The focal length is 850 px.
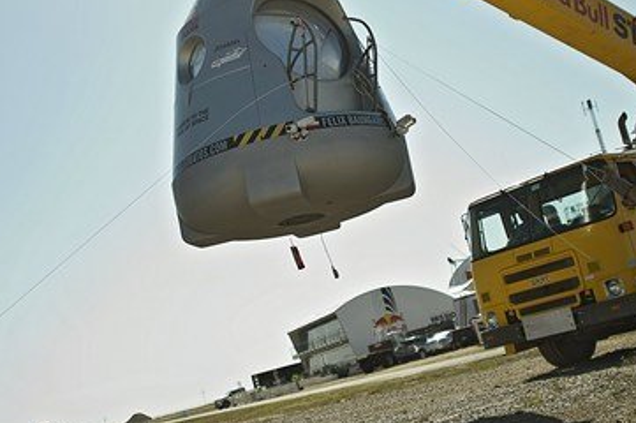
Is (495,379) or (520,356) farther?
(520,356)

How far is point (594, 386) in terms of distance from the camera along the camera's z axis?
855 cm

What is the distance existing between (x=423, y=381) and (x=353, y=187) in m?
8.98

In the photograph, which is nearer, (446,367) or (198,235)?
(198,235)

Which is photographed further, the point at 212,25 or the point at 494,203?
the point at 494,203

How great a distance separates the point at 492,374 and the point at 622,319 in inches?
129

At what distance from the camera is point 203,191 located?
8600 millimetres

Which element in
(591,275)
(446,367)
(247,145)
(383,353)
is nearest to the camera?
(247,145)

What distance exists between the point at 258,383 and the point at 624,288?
51.2m

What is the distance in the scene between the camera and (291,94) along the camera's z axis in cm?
862

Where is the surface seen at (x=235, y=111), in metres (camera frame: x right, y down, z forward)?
(-0.85, -1.02, 8.60)

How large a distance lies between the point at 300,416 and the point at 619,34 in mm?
8395

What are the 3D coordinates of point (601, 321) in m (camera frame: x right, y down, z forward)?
(3.56, 1.37, 11.00)

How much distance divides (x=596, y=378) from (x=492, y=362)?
8.47 m

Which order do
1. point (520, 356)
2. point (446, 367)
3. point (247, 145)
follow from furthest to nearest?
point (446, 367)
point (520, 356)
point (247, 145)

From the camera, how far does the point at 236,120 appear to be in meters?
8.55

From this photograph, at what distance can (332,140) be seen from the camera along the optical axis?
859cm

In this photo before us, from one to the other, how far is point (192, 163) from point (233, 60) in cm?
117

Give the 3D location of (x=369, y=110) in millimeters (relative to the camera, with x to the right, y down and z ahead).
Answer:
(546, -1104, 9179)

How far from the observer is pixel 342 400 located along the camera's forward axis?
17.4 m

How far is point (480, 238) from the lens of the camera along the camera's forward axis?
42.5 ft

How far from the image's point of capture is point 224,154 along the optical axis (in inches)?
334

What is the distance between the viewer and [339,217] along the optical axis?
9.78 meters
